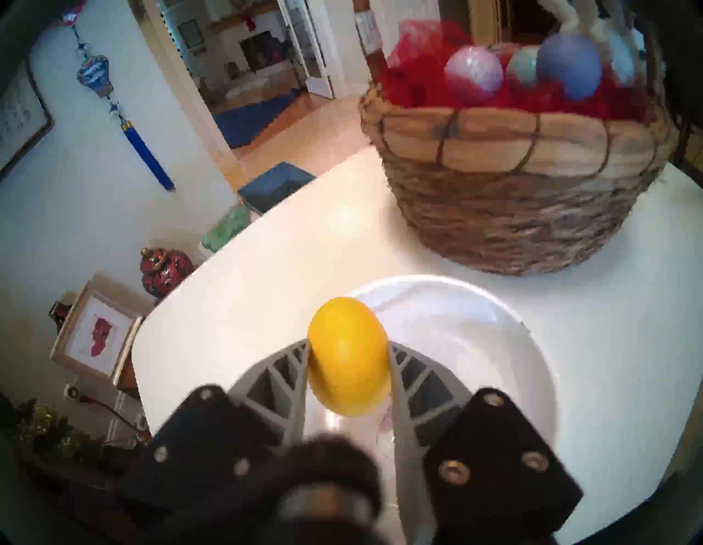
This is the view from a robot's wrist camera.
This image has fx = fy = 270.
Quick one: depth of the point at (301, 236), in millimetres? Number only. 298
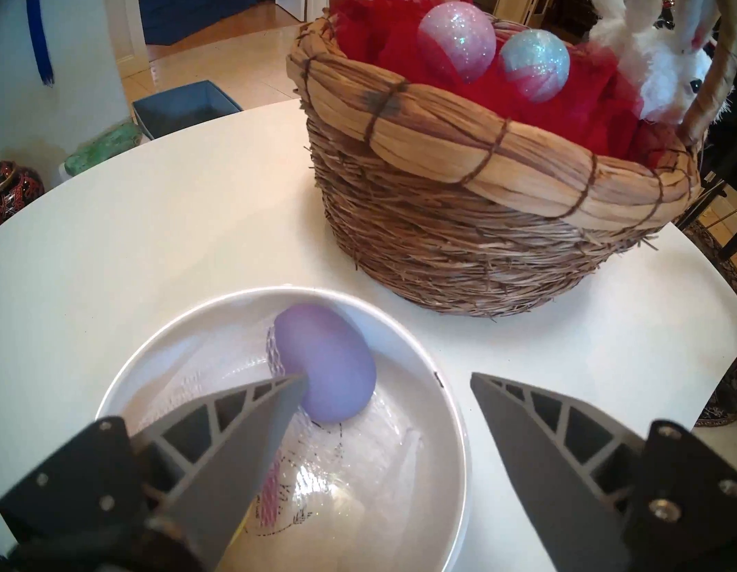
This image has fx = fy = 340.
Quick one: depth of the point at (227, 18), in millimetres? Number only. 2721
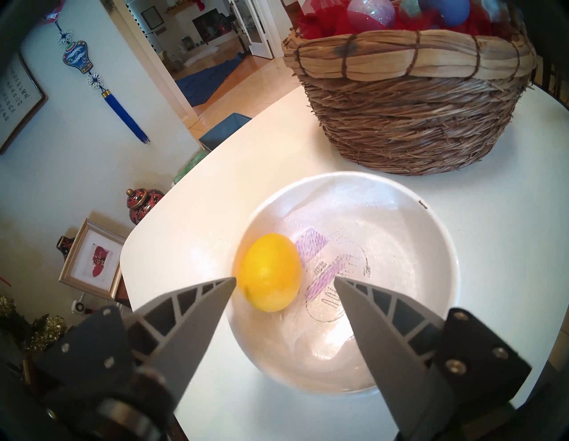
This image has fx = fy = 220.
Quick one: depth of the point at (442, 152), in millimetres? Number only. 160
